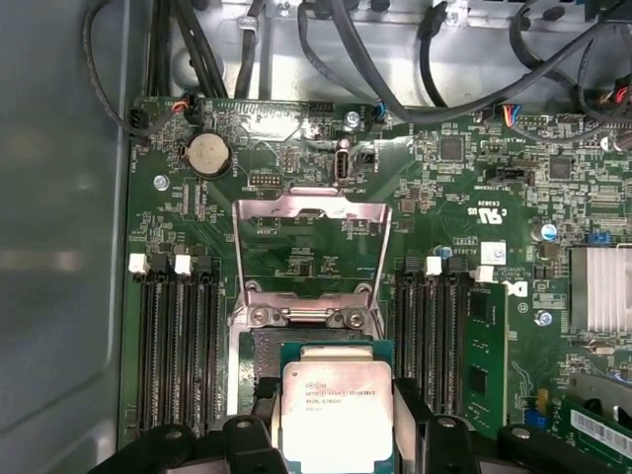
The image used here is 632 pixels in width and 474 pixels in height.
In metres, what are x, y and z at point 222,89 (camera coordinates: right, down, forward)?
(-0.049, -0.081, 0.209)

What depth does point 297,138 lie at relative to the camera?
0.20 m

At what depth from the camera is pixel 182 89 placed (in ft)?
0.70

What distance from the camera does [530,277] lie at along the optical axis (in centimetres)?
20.0

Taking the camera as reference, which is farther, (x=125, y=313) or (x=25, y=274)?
(x=125, y=313)

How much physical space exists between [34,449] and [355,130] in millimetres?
185

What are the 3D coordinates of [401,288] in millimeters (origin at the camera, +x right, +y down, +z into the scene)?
(43, 23, 194)

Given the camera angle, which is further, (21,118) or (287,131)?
(287,131)

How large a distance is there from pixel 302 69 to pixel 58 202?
0.453ft

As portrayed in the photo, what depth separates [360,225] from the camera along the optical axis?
197 millimetres

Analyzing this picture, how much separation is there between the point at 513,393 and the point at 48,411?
20.6cm

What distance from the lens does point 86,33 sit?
0.15 metres

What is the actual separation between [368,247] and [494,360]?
76 millimetres

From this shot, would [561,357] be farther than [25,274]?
Yes

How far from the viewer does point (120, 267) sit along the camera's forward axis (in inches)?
7.42

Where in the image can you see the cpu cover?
(313,204)

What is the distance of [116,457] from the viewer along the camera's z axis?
9.3 cm

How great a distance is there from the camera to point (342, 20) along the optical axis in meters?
0.14
